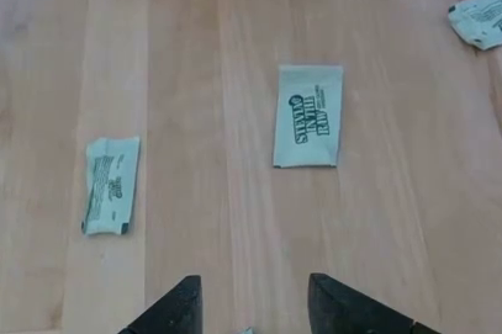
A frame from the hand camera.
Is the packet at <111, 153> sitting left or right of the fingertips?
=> left
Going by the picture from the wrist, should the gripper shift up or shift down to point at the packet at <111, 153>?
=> up
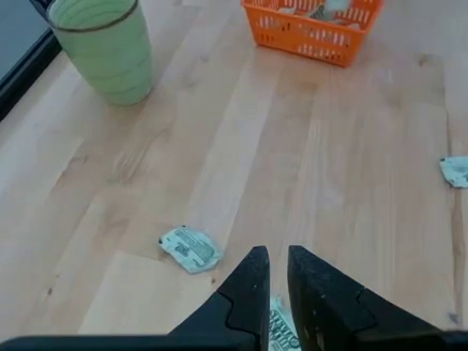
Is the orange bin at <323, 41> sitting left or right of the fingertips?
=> right
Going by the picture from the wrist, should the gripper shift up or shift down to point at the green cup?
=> up
